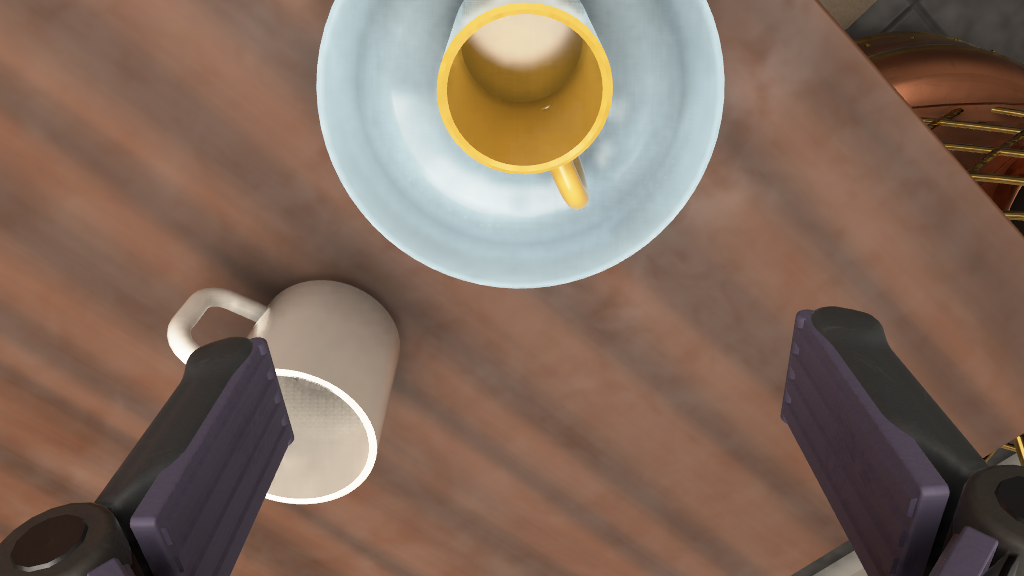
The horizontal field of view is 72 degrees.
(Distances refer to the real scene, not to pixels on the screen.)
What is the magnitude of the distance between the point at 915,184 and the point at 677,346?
15.9 centimetres

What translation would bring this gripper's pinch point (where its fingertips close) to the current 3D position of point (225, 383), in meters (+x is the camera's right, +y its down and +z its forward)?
(-0.052, -0.001, -0.017)

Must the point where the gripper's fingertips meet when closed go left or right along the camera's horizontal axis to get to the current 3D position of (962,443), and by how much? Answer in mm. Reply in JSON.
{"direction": "right", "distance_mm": 57}

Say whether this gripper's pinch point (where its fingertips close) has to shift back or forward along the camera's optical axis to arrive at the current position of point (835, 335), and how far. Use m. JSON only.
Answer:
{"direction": "back", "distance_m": 0.018}

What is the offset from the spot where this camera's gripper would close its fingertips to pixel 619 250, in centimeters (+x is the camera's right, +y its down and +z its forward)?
(5.0, -3.5, 21.6)

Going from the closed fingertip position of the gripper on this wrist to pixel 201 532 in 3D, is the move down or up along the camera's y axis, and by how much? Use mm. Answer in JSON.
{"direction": "down", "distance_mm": 19}

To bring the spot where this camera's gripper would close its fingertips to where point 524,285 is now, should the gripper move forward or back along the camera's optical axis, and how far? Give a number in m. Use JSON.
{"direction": "forward", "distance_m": 0.223}

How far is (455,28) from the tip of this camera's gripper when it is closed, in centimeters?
19.6

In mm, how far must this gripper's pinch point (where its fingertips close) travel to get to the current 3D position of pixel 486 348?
311

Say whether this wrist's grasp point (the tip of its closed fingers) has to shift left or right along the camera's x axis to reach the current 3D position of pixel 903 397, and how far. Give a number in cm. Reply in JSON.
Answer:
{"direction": "right", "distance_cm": 5.3}

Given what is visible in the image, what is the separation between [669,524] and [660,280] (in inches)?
8.13

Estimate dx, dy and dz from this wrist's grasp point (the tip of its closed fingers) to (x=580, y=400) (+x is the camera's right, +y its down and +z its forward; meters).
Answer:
(0.041, 0.057, 0.329)

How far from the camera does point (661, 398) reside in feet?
1.518

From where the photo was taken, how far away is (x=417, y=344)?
0.445 meters

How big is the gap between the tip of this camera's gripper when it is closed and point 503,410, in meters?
0.341

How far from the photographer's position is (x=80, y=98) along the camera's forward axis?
37.1cm

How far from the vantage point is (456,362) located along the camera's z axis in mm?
451

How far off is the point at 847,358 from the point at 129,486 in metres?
0.109

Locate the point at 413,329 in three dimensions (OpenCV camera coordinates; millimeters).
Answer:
(-61, 26, 439)

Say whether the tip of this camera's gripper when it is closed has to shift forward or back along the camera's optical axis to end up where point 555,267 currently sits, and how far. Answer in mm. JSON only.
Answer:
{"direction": "forward", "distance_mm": 226}
